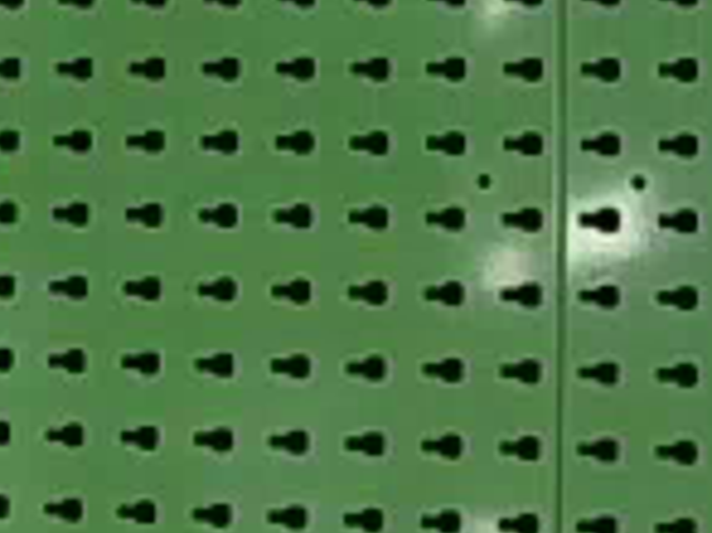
**Between the spot at (317, 390) and the spot at (186, 157), what's the distance? Report lengths in millimeters. Number only.**
179

**How far into the scene is the spot at (108, 516), counting from the camera? Report lengths in millimeters. Number only.**
680

**Guess how far the spot at (186, 157) is from the lens. Report lengths in millimeters. Number only.**
702

**Range to the spot at (293, 268)? Report lengths in millimeters. Number only.**
705

**What depth does the camera see the spot at (104, 60) at? Report lengths in millimeters. Number only.**
701

**Please give distance of the spot at (341, 75) from the spot at (312, 2). Report lengths in millimeters. Number only.**
56

**Distance from the spot at (104, 60) to the spot at (293, 268)? Report lengths in millimeters. Number only.**
192

**what is distance of the spot at (312, 2) to the camera
Report lengths in millimeters. Number only.**
725

